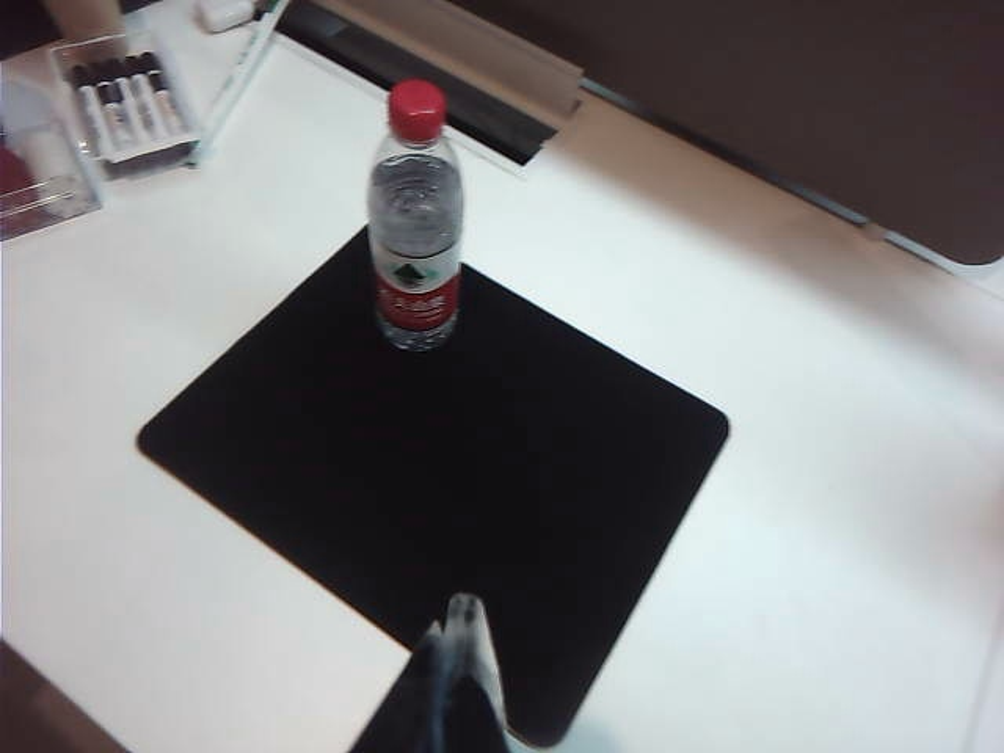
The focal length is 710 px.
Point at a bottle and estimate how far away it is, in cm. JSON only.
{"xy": [416, 195], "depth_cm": 43.4}
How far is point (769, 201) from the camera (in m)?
0.71
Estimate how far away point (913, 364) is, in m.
0.62
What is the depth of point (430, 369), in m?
0.57
